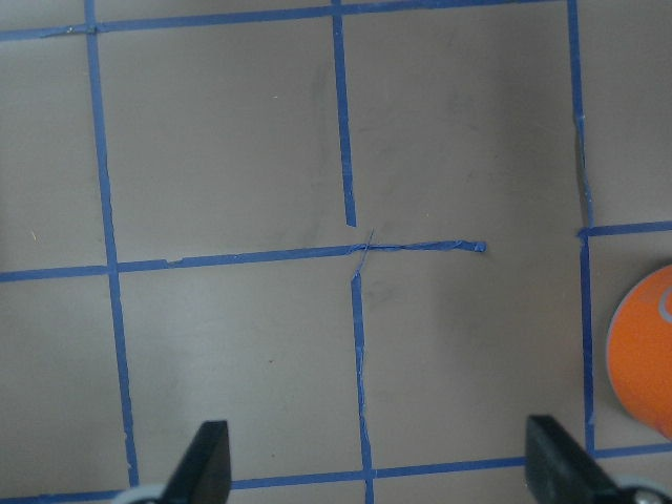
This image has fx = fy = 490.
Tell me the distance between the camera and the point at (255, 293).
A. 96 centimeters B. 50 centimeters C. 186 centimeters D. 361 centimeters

B

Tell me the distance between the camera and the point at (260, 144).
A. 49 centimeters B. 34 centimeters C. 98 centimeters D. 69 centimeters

A

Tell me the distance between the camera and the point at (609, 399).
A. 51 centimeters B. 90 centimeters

A

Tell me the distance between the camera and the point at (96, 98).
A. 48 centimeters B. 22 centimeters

A

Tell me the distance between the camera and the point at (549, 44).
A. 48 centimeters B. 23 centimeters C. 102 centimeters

A

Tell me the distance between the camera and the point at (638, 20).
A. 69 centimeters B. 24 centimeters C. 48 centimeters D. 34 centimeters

C

